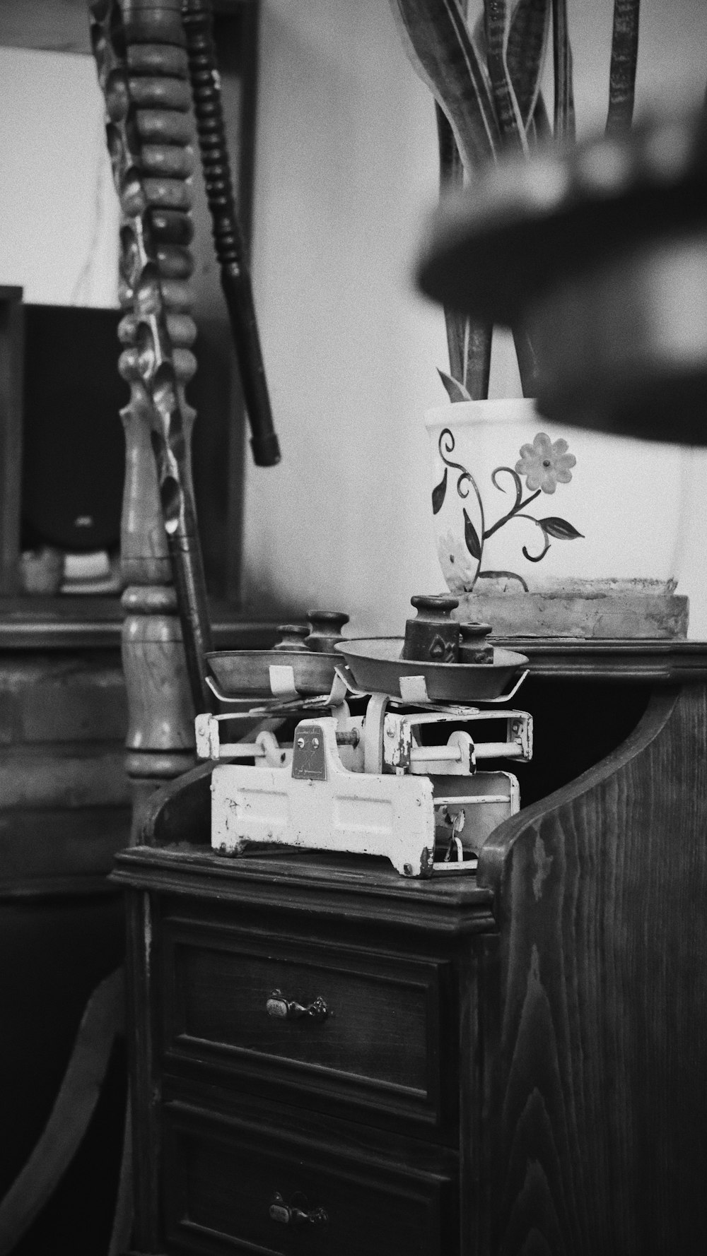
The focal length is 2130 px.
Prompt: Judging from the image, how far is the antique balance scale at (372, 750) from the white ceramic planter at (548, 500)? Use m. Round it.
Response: 0.3

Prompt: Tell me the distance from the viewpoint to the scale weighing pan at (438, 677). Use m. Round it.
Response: 2.0

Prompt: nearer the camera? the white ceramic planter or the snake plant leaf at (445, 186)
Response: white ceramic planter

